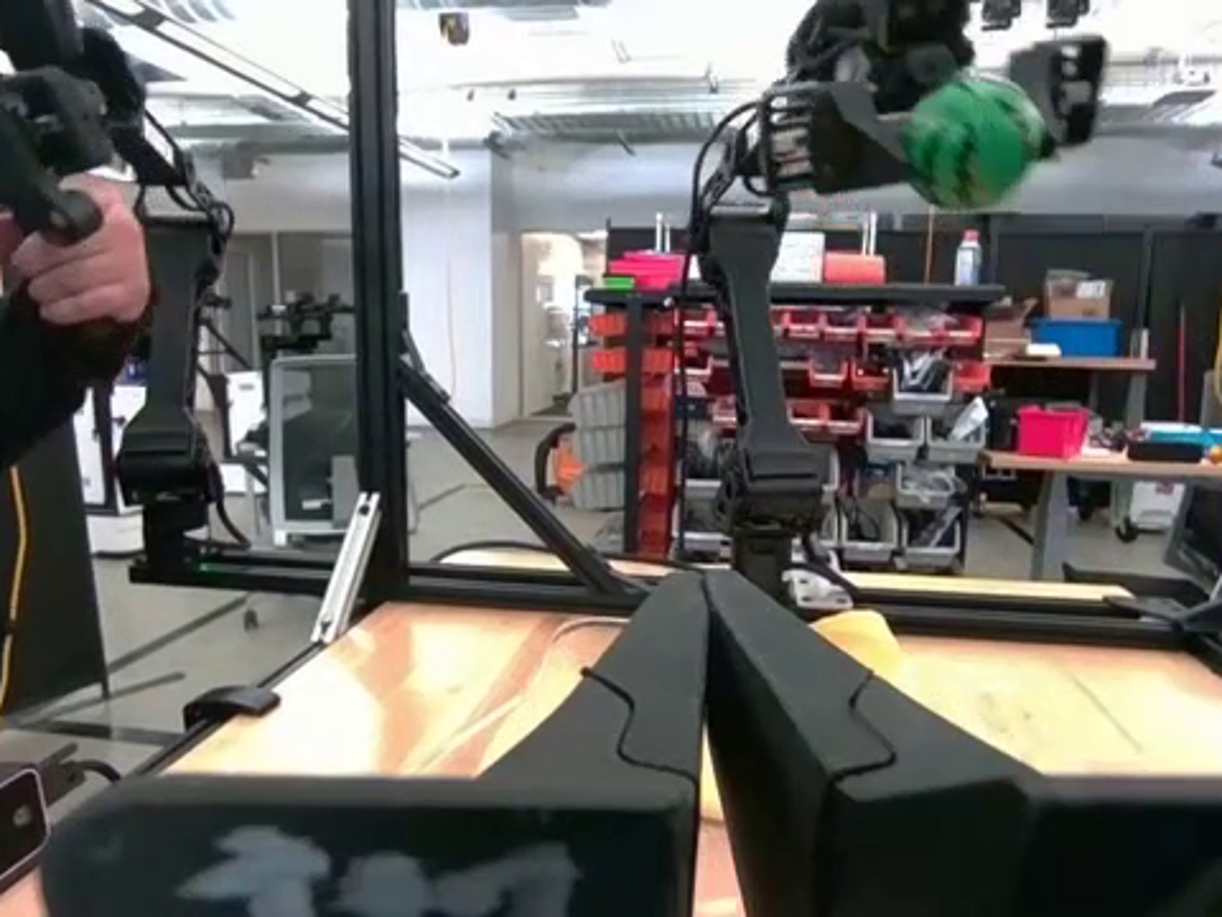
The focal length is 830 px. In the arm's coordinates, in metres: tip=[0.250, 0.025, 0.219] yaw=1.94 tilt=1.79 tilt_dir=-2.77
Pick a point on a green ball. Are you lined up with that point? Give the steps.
Green ball: pixel (973, 136)
Spot straight below the gripper: below the picture
Error right in the picture ≈ 0.154 m
Error up in the picture ≈ 0.292 m
Picture right, in the arm's axes = (cos(yaw), sin(yaw)) = (cos(1.94), sin(1.94)) = (-0.361, 0.933)
Picture up, in the arm's axes = (-sin(yaw), cos(yaw)) = (-0.933, -0.361)
Move = error right × picture right + error up × picture up = 0.154 × (-0.361, 0.933) + 0.292 × (-0.933, -0.361) = (-0.328, 0.038) m
New position = tip + move = (0.250, 0.025) + (-0.328, 0.038) = (-0.078, 0.063) m
Distance to move = √((-0.328)² + 0.038²) = 0.330 m
Lined up (within 0.02 m)? 0.330 ≥ 0.02, so no
